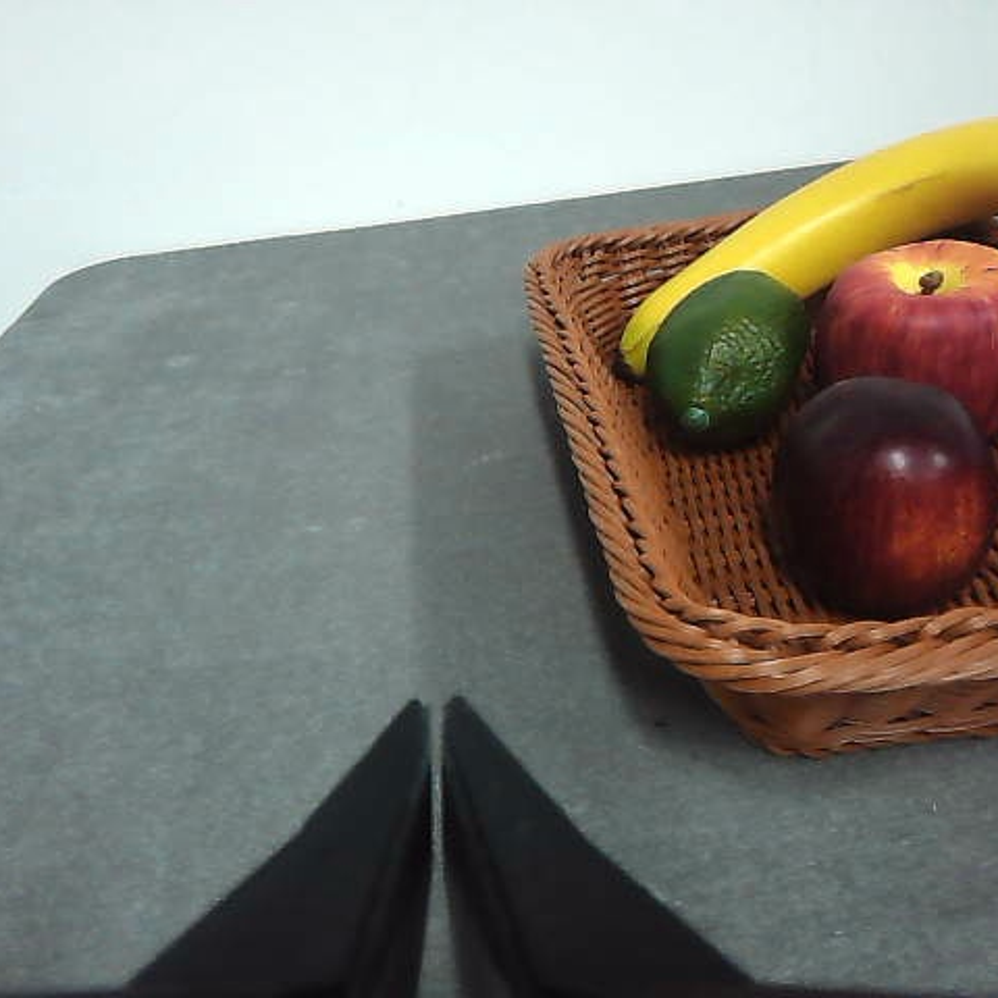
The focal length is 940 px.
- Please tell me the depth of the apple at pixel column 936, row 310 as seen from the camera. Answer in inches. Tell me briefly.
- 12.0 in or so.
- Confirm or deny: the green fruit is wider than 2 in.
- yep
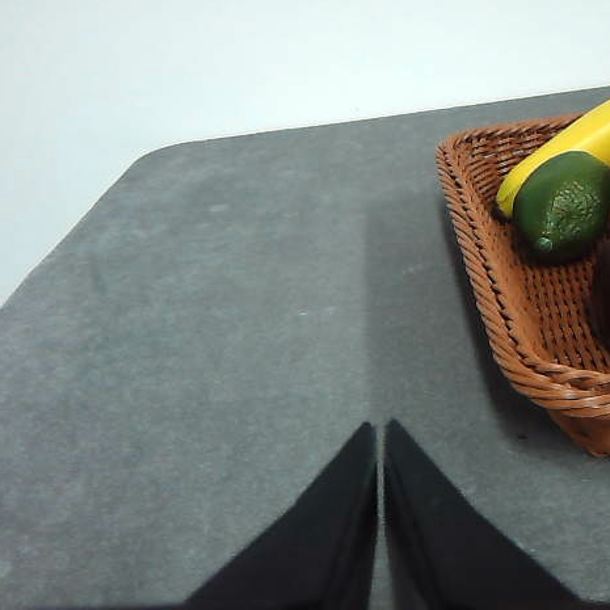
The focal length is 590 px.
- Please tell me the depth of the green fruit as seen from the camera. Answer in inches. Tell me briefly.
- 13.4 in or so.
